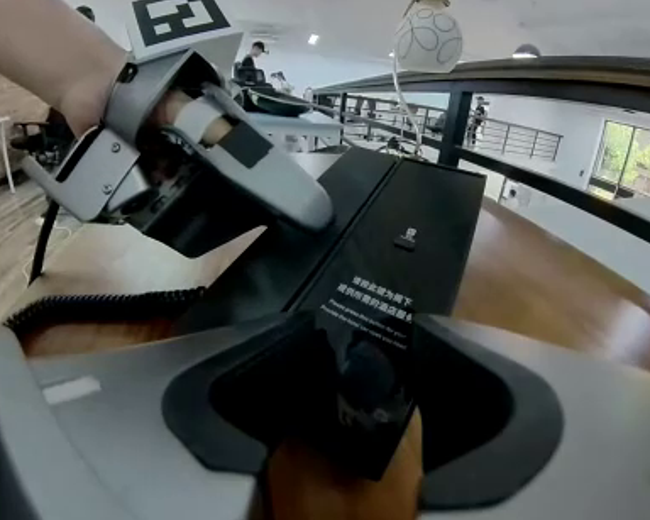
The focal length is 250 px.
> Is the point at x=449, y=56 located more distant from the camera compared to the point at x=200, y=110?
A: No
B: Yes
B
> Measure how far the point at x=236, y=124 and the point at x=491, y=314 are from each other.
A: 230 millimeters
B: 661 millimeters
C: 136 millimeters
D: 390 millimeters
A
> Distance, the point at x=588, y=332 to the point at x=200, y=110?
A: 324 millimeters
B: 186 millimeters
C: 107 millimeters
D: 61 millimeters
A
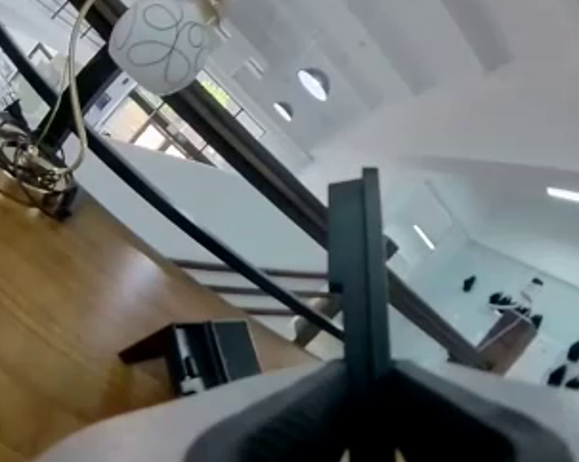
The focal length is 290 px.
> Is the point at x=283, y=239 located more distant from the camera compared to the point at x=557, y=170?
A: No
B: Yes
B
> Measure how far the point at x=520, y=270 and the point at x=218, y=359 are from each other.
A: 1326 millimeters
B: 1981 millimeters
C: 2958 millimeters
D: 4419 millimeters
D
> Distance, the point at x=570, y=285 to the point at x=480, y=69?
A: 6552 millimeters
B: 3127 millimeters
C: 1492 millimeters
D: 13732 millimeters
B
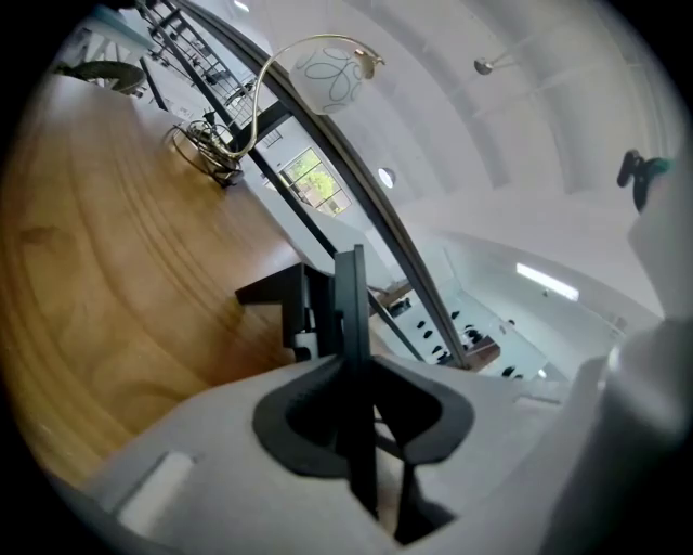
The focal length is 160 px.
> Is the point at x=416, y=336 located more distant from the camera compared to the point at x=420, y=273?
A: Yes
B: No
A
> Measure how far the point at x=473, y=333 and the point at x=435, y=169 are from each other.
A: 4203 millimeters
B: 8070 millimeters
A
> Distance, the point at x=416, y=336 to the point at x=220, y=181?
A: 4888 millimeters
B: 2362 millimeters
A
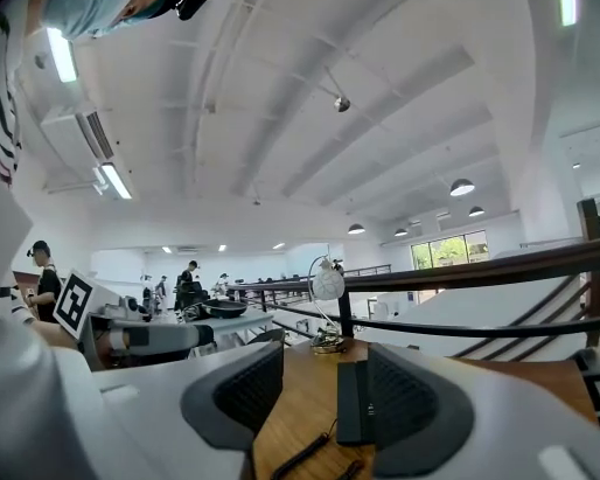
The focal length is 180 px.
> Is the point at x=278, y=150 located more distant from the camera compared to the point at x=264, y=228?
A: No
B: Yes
A
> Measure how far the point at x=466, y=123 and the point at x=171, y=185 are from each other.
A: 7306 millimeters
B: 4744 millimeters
A
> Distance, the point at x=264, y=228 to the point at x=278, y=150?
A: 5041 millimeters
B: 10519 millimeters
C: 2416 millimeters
C
